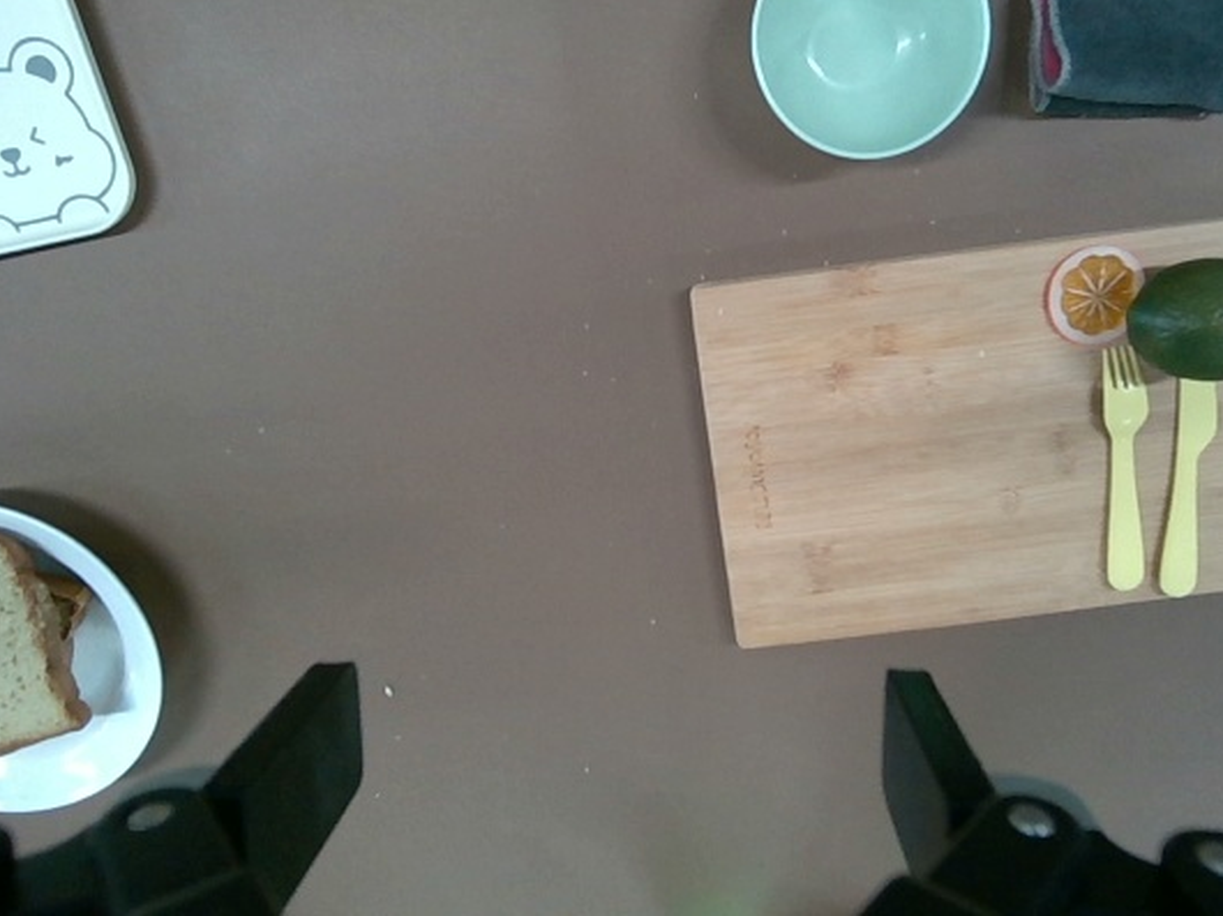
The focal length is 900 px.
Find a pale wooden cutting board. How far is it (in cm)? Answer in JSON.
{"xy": [910, 444], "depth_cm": 54.1}
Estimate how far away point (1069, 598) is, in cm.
56.6
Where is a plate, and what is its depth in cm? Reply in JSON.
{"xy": [61, 771], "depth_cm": 58.4}
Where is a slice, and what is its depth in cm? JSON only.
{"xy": [14, 697], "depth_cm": 53.4}
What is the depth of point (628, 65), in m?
0.503
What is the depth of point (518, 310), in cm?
53.8
